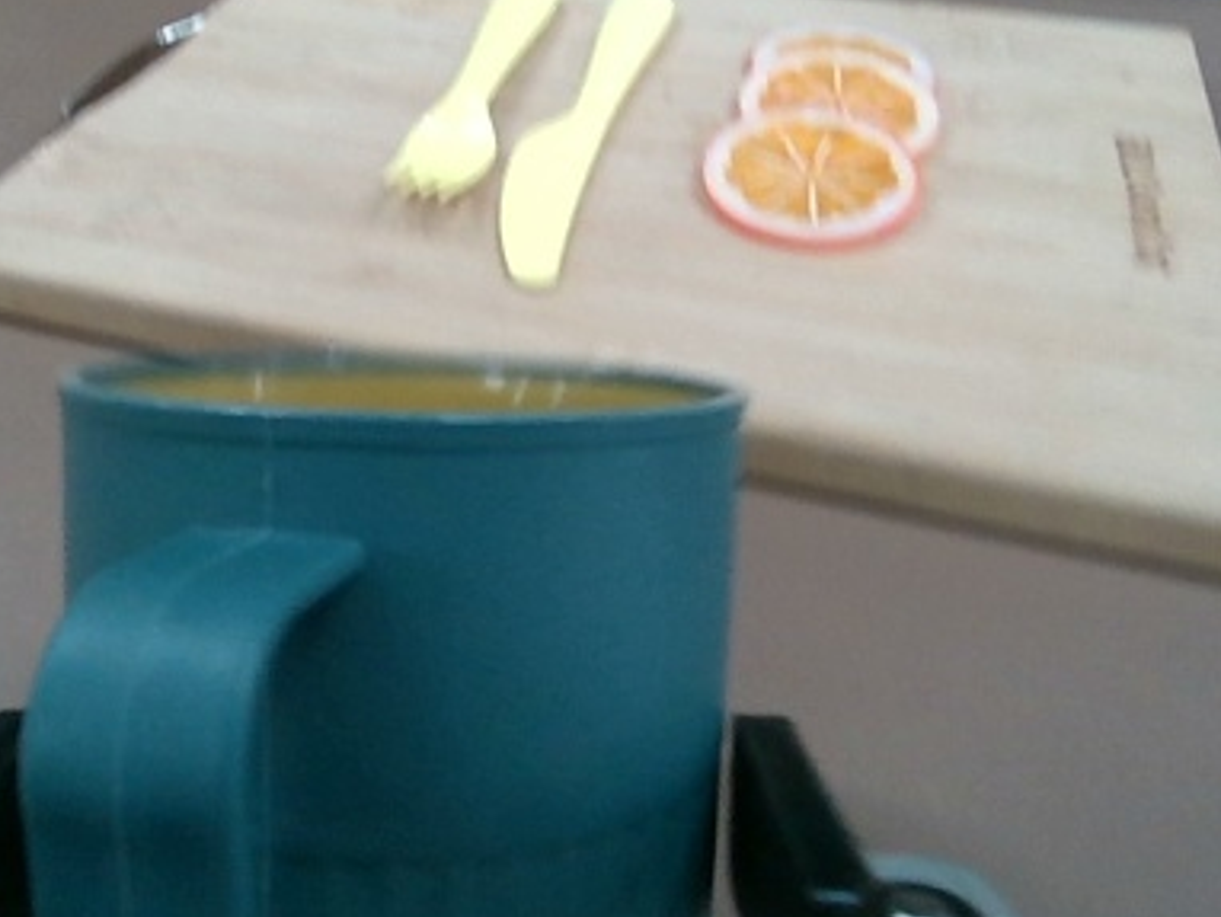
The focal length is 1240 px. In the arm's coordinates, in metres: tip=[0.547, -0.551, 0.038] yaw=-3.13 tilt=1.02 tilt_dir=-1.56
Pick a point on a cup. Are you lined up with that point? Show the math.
Cup: at (372, 742)
Where the gripper would land if lowered vertically: (392, 795)
Gap right in the picture: about 0.002 m
Gap up in the picture: about -0.026 m, ignoring height (the point only appears above the landing spot because of the viewpoint)
Picture right, in the arm's axes = (cos(yaw), sin(yaw)) = (cos(-3.13), sin(-3.13)) = (-1.000, -0.012)
Picture up, in the arm's axes = (-sin(yaw), cos(yaw)) = (0.012, -1.000)
Move = gap right * picture right + gap up * picture up = 0.002 * (-1.000, -0.012) + (-0.026) * (0.012, -1.000) = (-0.002, 0.026) m
Goal = tip + move = (0.547, -0.551) + (-0.002, 0.026) = (0.545, -0.525) m
Distance to move = sqrt((-0.002)^2 + 0.026^2) = 0.026 m
Lined up (within 0.02 m)? 0.026 >= 0.02, so no
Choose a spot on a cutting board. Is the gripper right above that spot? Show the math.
Cutting board: at (1046, 362)
Where the gripper would land if lowered vertically: (392, 795)
Gap right in the picture: about 0.140 m
Gap up in the picture: about 0.121 m
Picture right, in the arm's axes = (cos(yaw), sin(yaw)) = (cos(-3.13), sin(-3.13)) = (-1.000, -0.012)
Picture up, in the arm's axes = (-sin(yaw), cos(yaw)) = (0.012, -1.000)
Move = gap right * picture right + gap up * picture up = 0.140 * (-1.000, -0.012) + 0.121 * (0.012, -1.000) = (-0.139, -0.123) m
Goal = tip + move = (0.547, -0.551) + (-0.139, -0.123) = (0.408, -0.674) m
Distance to move = sqrt((-0.139)^2 + (-0.123)^2) = 0.186 m
Lined up (within 0.02 m)? 0.186 >= 0.02, so no
